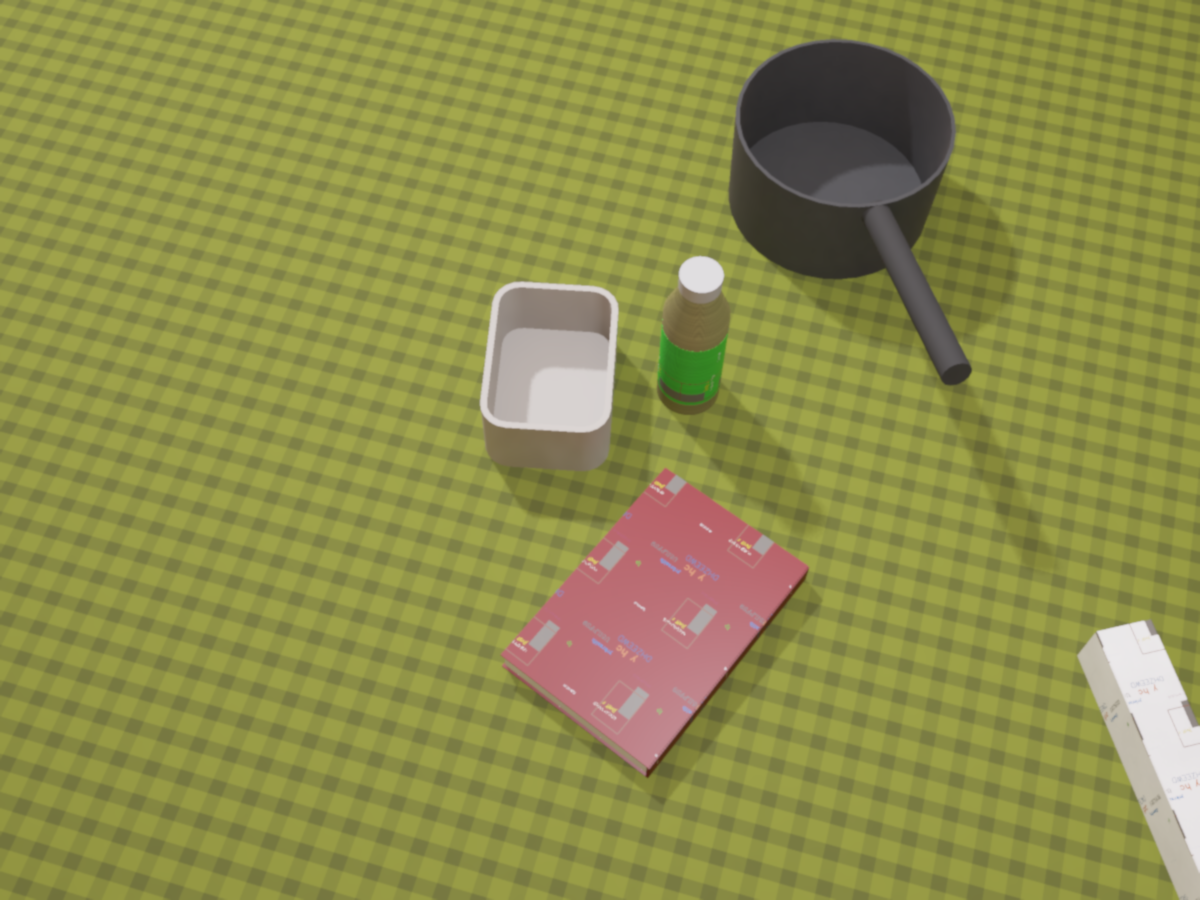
From the bin at (550, 376), how far is the pot at (847, 154)? Report lengths in millimetres. Answer: 331 millimetres.
From pixel (638, 732), how far is the bottle at (693, 339)? Report lengths in millimetres. Answer: 273 millimetres.
From pixel (501, 316), how far is the book at (654, 620)? Report lengths in millimetres. Answer: 268 millimetres.
From pixel (651, 847), how far is pixel (712, 530)? Report lengths in millimetres. Answer: 225 millimetres.
From pixel (129, 341), how far is pixel (833, 84)? Report lengths in millimetres. Answer: 604 millimetres.
How far away from the viewer does the bin at (550, 376) sit? Report lengths in millimetres. Answer: 1142 millimetres.
